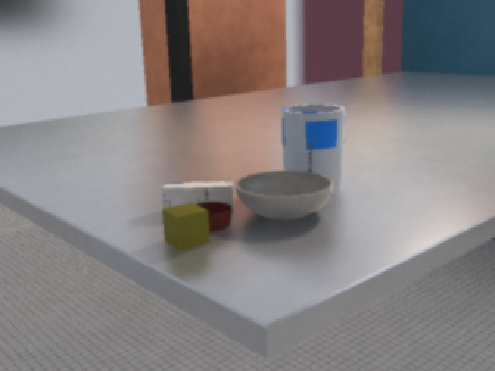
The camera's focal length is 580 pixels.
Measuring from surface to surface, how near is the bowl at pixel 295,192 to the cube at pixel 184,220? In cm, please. 6.1
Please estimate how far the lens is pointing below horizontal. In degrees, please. 16
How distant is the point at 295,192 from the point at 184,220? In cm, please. 18.9
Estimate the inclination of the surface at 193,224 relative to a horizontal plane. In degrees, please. 90
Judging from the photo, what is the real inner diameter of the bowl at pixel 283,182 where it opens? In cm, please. 10.8
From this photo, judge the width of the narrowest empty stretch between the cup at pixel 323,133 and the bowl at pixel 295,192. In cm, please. 1.0
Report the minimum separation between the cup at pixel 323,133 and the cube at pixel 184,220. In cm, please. 17.4
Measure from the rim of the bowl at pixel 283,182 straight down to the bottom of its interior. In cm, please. 3.1
